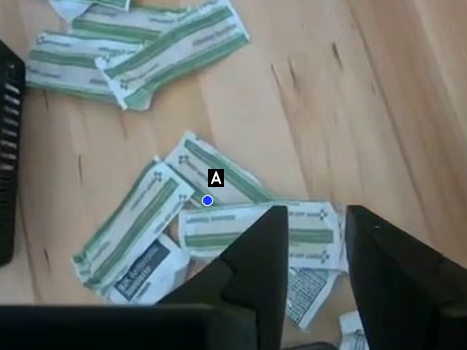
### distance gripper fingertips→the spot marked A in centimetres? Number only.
11.4

